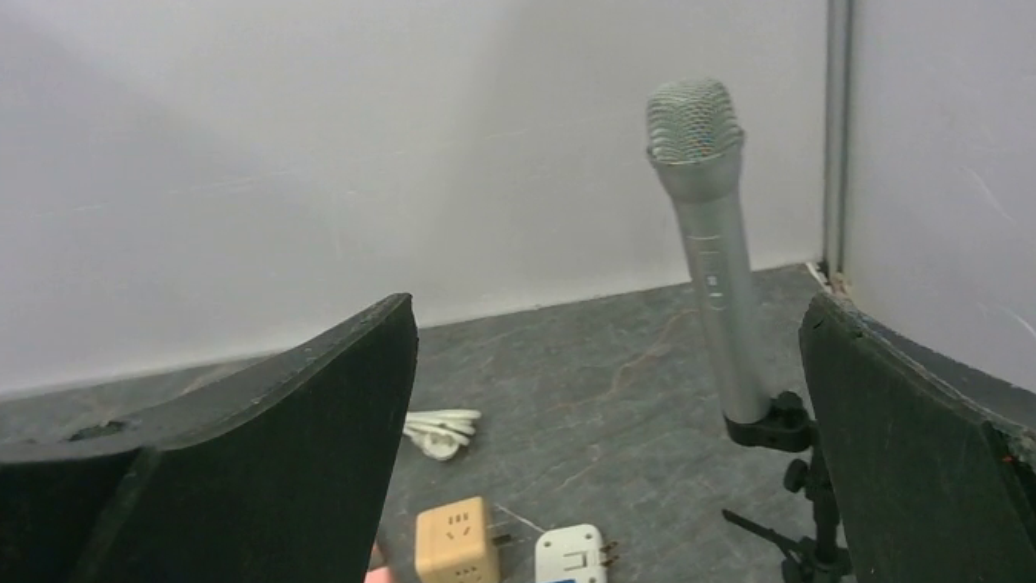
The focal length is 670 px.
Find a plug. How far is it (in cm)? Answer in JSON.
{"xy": [571, 554], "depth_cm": 54.9}
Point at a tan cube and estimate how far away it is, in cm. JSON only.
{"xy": [456, 545], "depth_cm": 52.7}
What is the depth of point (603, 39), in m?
0.724
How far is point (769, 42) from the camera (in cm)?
73.8
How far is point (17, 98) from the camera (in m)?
0.712
